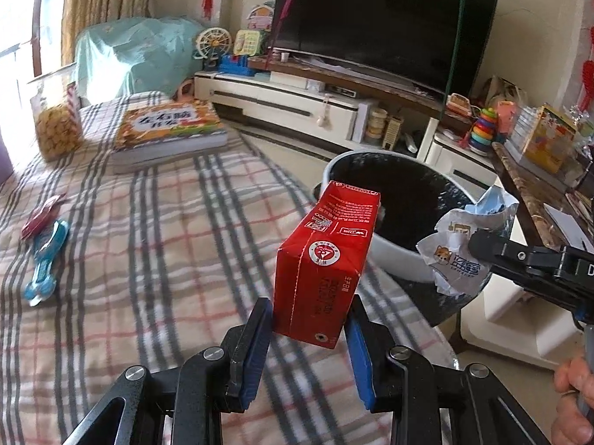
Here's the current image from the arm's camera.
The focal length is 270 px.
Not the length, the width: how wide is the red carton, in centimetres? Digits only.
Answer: 3.0
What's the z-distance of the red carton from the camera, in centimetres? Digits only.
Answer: 9.4
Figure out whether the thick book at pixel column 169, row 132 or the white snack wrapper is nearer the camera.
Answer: white snack wrapper
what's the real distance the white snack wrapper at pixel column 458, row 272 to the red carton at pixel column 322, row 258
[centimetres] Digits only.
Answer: 12.1
